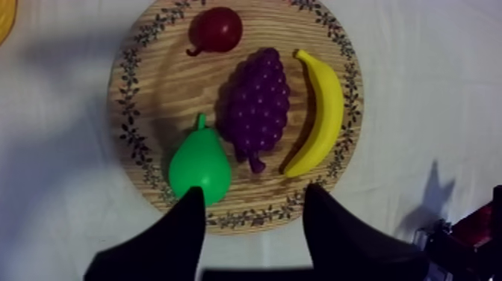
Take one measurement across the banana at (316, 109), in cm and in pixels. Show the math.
True span ≈ 13.7 cm
Edge pixels: (311, 169), (321, 61)
Span in the image = √((321 − 311)² + (169 − 61)²) = 108 px
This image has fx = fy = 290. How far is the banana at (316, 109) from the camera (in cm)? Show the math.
Depth = focal length × true span ÷ span in the image = 290 × 13.7 ÷ 108 = 36.8 cm
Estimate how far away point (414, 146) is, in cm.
46.2
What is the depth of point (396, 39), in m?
0.415
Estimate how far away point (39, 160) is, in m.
0.277
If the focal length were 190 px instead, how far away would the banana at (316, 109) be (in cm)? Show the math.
Depth = focal length × true span ÷ span in the image = 190 × 13.7 ÷ 108 = 24.1 cm
